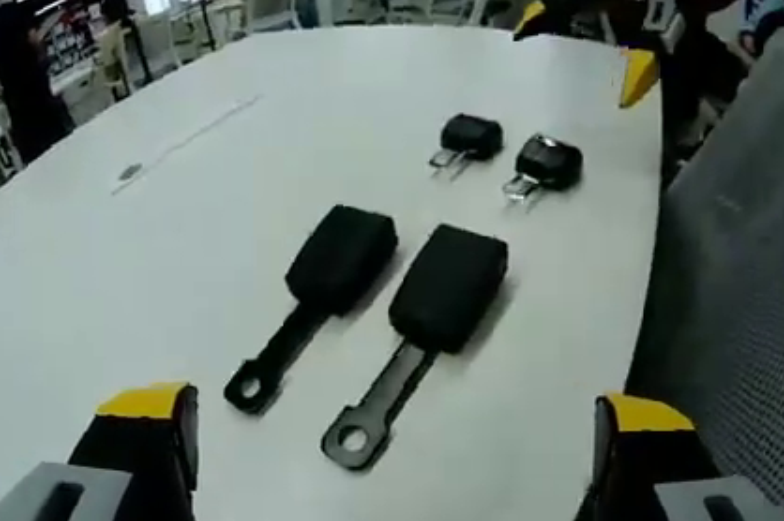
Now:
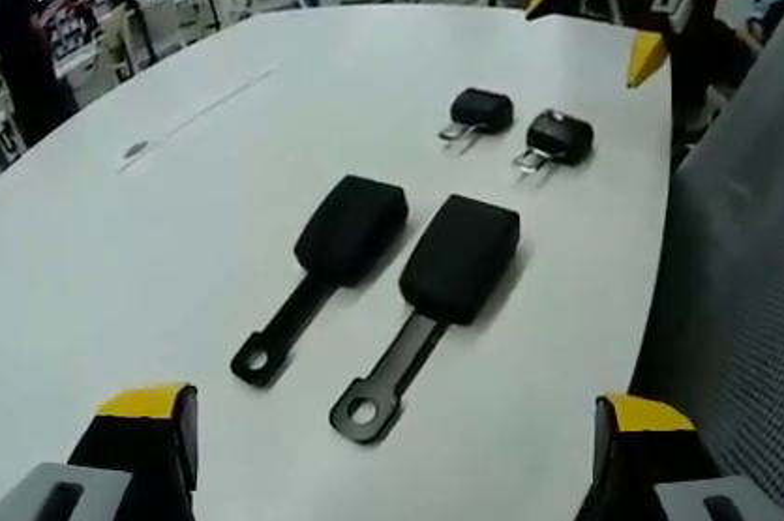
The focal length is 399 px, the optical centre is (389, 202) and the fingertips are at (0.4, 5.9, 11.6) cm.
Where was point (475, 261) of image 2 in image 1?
[463, 291]
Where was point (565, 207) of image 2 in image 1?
[554, 233]
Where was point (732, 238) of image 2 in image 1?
[721, 256]
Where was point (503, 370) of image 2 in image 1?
[490, 398]
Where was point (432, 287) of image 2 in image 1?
[421, 316]
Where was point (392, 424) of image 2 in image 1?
[382, 451]
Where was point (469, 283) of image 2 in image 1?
[458, 312]
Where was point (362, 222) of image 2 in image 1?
[352, 251]
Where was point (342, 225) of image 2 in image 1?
[332, 254]
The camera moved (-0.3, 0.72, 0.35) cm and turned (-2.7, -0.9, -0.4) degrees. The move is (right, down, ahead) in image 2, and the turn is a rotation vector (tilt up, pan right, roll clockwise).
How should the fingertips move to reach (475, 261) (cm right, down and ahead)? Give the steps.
Same point in image 1: (463, 291)
Lens distortion: too large to triangulate
Depth by eye ≈ 21.1 cm
Right of the camera ≈ 4.7 cm
Down from the camera ≈ 3.2 cm
From the fingertips = (right, down, depth) - fingertips = (4.7, 3.2, 21.1) - (0.4, 5.9, 11.6) = (4.3, -2.7, 9.5) cm
Is that point where the fingertips would close? no
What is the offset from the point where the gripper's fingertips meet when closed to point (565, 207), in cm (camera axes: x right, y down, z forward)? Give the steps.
Same point in image 1: (554, 233)
Lens distortion: small
With the camera's turn undone = (554, 233) rotated by (2.7, 0.9, 0.4) degrees = (561, 215)
Shift in y = 215 - 207 = 8 px, too small to triangulate
Depth by eye ≈ 27.2 cm
Right of the camera ≈ 12.8 cm
Down from the camera ≈ 0.3 cm
From the fingertips = (right, down, depth) - fingertips = (12.8, 0.3, 27.2) - (0.4, 5.9, 11.6) = (12.4, -5.6, 15.6) cm
Is that point where the fingertips would close? no
